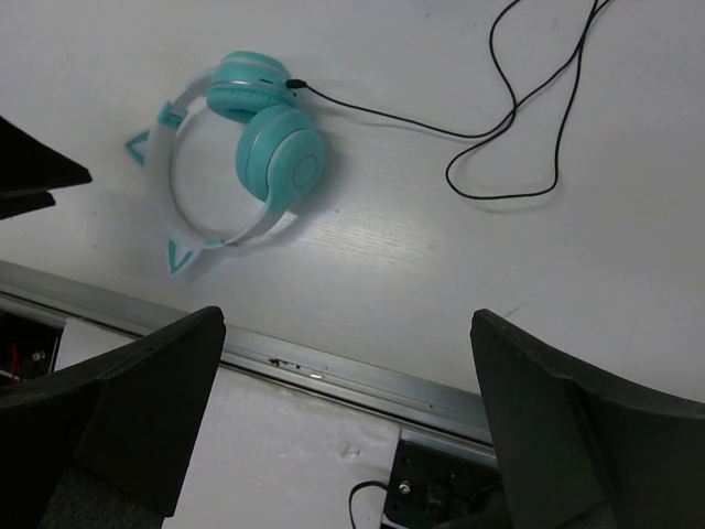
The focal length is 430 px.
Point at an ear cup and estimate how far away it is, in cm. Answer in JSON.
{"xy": [248, 83], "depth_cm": 38.0}
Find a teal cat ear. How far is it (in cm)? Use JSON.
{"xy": [182, 256], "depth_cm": 45.1}
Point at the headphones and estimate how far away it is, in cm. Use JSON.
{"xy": [280, 154], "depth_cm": 36.8}
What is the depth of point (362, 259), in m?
0.415
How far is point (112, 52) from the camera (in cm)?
52.1
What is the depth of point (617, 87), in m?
0.365
